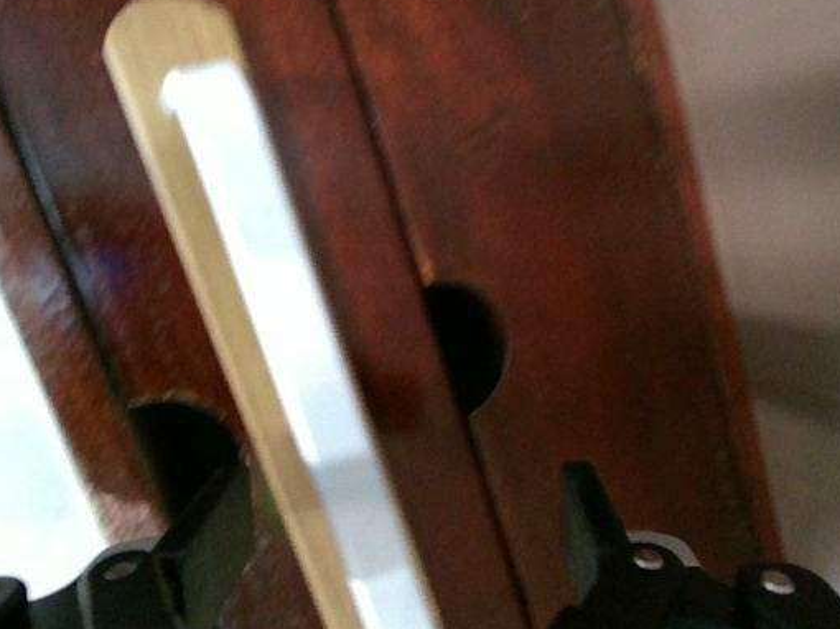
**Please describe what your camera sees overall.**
The view is filled mostly by glossy reddish-brown wooden panels with dark seams and two dark cutouts. A long tan strip with a white piece along it runs diagonally in front of them, and black gripper fingers show at the bottom. A plain pale surface is visible on the right.

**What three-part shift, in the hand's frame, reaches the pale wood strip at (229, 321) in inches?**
left: 1.6 / up: 1.4 / back: 0.0

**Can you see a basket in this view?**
No, there's no basket.

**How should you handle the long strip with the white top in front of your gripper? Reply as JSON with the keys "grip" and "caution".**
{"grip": "close the jaws gently across its narrow width", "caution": "avoid scraping the wooden surface behind it"}

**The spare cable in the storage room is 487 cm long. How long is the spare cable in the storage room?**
The spare cable is 487 cm long.

